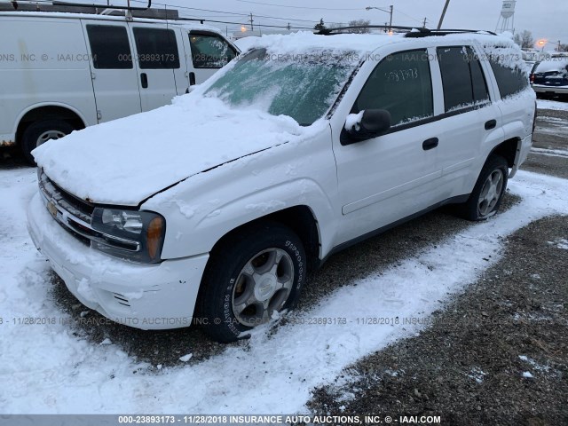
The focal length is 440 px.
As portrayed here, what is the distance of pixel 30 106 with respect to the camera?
5.99 meters

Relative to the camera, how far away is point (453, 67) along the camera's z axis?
12.9ft

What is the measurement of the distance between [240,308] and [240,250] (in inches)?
16.6

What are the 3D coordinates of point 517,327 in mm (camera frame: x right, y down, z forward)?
(1630, 795, 3092)

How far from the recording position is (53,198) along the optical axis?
9.21ft

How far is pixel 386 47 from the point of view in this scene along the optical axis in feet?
10.9

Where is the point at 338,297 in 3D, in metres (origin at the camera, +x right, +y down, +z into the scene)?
(0.41, 0.64, 3.35)

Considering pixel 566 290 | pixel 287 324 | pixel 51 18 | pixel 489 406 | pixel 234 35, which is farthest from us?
pixel 234 35

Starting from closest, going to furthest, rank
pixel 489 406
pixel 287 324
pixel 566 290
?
pixel 489 406 → pixel 287 324 → pixel 566 290

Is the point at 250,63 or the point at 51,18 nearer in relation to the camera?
the point at 250,63

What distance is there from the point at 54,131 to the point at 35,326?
13.9 feet

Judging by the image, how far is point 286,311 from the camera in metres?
3.05

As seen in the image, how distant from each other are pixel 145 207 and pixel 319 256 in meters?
1.30

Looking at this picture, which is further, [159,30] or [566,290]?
[159,30]

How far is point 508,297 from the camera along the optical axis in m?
3.44

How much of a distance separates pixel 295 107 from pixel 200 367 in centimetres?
182

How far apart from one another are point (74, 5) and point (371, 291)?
6311 mm

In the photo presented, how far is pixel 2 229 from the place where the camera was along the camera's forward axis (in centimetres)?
416

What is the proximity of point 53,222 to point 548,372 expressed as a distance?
127 inches

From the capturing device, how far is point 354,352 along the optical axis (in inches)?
109

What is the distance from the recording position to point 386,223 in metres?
3.60

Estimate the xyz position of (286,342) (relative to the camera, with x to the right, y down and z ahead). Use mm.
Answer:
(14, 821, 2820)

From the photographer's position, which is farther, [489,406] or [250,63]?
[250,63]
